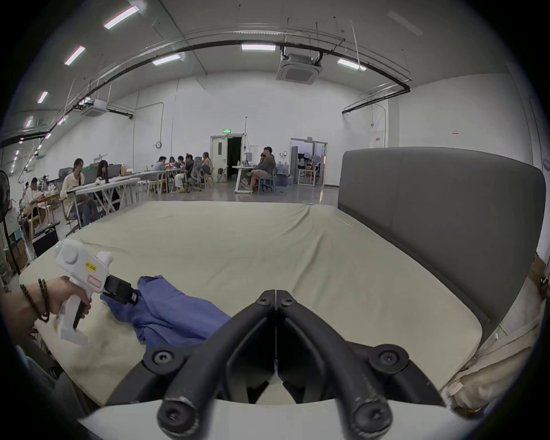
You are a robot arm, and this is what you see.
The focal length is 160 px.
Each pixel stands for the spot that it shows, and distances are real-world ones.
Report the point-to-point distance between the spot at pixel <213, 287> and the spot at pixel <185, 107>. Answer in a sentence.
The vector from the spot at pixel <213, 287> to the spot at pixel <185, 107> has a length of 27.2 feet.
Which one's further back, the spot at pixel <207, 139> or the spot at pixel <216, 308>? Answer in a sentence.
For the spot at pixel <207, 139> versus the spot at pixel <216, 308>, the deeper object is the spot at pixel <207, 139>.
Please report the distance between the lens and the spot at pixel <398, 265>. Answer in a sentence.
Looking through the camera, the spot at pixel <398, 265> is about 1.7 feet away.
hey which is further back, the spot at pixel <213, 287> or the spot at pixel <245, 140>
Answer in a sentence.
Between the spot at pixel <213, 287> and the spot at pixel <245, 140>, the object deeper in the scene is the spot at pixel <245, 140>.
